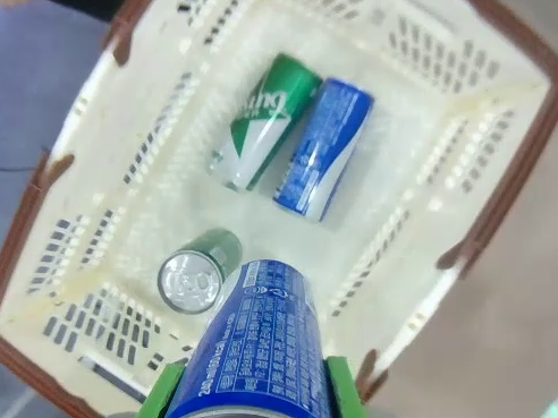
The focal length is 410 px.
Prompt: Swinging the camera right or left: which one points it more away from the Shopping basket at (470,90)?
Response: Left

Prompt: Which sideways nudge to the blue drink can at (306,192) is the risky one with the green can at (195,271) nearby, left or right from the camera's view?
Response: Left

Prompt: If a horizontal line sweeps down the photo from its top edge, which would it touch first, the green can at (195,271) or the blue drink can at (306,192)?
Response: The blue drink can

